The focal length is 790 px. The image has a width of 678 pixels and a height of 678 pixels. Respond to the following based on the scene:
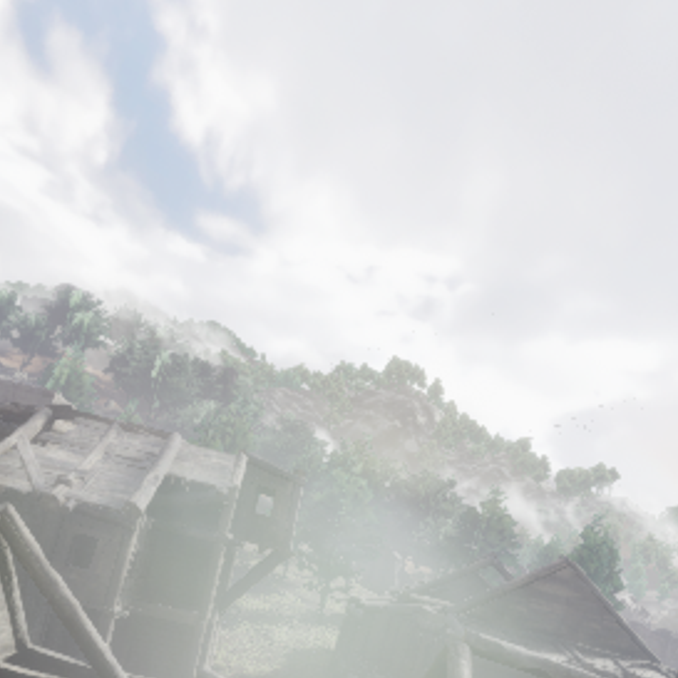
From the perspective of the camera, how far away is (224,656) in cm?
3387

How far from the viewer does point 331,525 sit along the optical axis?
45919 mm

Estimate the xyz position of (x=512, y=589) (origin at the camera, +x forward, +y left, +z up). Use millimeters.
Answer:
(28219, -6537, -9513)

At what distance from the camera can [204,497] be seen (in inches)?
1024

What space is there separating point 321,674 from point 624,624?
13536 millimetres

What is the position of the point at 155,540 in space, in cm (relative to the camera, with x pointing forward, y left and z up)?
(2762, 647, -731)

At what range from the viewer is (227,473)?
1071 inches

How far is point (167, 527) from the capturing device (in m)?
25.7

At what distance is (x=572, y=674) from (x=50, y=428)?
2092 cm

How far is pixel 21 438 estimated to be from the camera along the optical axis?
25.5m

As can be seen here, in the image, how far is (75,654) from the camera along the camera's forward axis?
86.6 feet

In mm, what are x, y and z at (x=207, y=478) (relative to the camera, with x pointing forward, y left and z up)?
(26358, 4350, -4853)

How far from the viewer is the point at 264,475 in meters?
28.8

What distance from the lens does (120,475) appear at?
988 inches
